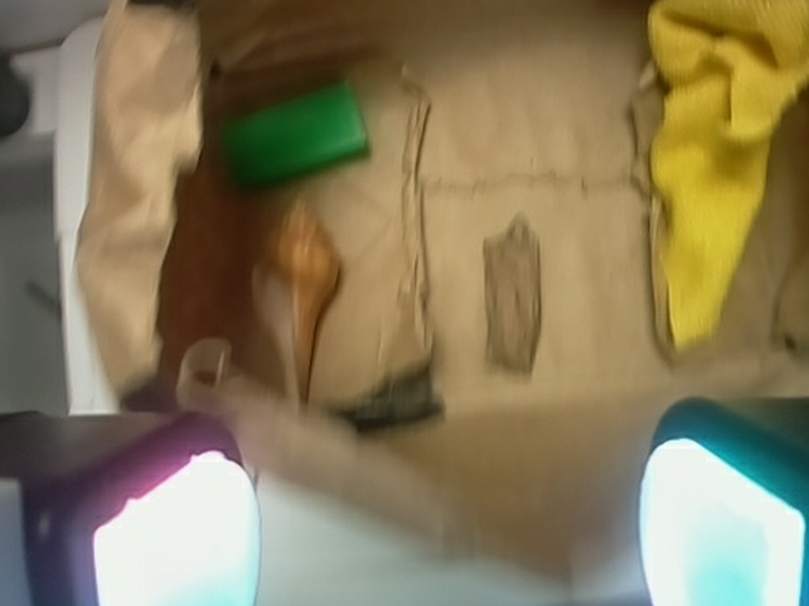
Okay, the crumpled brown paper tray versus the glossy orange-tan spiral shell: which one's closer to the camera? crumpled brown paper tray
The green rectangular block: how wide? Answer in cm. 3.5
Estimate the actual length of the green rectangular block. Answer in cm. 6.4
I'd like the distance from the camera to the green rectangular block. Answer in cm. 24.2
